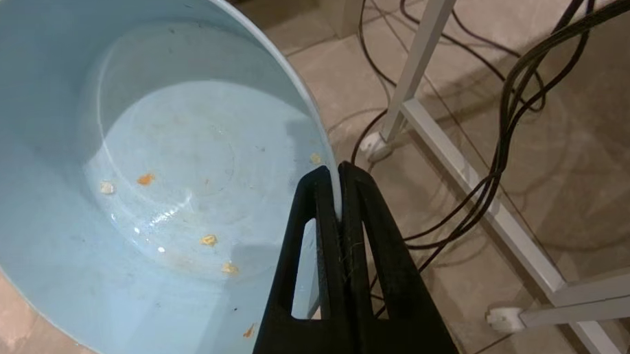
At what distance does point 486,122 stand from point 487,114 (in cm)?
1.6

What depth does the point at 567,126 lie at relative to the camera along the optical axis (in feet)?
2.629

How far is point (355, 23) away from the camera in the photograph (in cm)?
83.9

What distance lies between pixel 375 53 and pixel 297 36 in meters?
0.152

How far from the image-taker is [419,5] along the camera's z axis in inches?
35.36

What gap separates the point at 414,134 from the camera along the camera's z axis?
78.9 cm

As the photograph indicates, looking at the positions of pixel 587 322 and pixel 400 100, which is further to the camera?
pixel 400 100

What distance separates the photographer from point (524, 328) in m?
0.636

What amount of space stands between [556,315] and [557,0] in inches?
26.11

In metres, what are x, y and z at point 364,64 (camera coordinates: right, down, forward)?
(0.093, -0.208, 0.842)

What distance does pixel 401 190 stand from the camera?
0.748 m

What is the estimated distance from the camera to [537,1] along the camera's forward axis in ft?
2.974

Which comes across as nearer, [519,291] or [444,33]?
[519,291]

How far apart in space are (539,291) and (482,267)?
9.5 centimetres

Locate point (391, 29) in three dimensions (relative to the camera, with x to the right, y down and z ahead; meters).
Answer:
(0.147, -0.284, 0.873)

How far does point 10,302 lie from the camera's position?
668 mm

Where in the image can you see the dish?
[133, 175]

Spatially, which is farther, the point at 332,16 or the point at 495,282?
the point at 332,16
